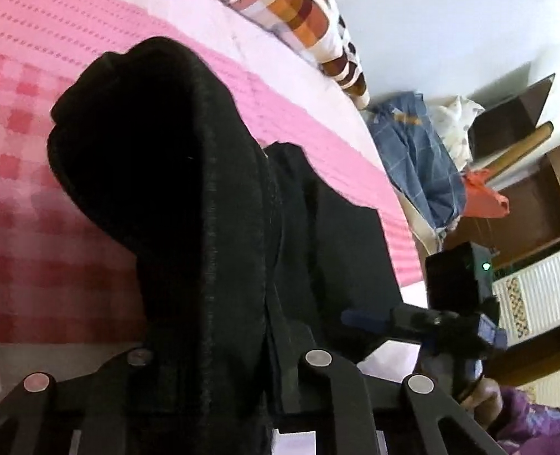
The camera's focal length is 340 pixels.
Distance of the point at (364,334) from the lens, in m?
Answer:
About 0.347 metres.
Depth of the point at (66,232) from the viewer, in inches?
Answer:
About 5.7 inches.
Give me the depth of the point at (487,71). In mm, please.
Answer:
About 1147 millimetres.
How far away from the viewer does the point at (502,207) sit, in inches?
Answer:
About 50.9 inches.
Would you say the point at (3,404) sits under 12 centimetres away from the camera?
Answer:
Yes.
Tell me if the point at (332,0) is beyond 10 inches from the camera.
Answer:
Yes.
